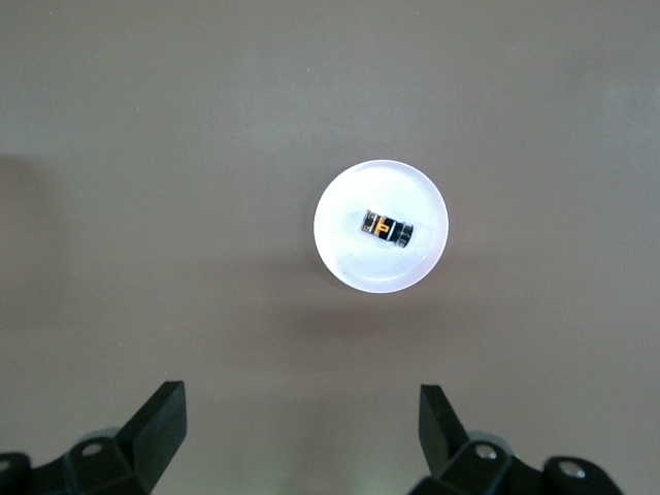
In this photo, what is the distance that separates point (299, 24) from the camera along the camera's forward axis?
522 millimetres

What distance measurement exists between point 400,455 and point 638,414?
371 millimetres

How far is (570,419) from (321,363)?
39.6 cm

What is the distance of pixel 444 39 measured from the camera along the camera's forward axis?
522 mm

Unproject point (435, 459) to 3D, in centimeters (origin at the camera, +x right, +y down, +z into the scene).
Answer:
(3.3, 6.7, 12.7)

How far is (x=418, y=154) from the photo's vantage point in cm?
54.9

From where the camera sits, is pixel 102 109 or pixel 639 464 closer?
pixel 102 109

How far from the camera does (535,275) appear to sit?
1.886ft

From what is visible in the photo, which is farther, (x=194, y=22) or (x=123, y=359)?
(x=123, y=359)

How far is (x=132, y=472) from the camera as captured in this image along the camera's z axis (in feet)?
0.352

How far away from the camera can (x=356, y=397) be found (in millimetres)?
613

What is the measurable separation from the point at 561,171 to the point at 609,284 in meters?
0.182

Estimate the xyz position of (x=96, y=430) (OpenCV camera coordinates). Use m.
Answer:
(-0.378, 0.290, 0.632)

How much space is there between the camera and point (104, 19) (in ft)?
1.721

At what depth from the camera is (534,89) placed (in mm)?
530

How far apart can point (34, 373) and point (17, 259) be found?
0.183m

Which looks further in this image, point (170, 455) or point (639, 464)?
point (639, 464)

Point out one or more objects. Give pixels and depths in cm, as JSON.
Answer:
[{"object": "plate", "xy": [351, 259], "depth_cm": 57.1}]
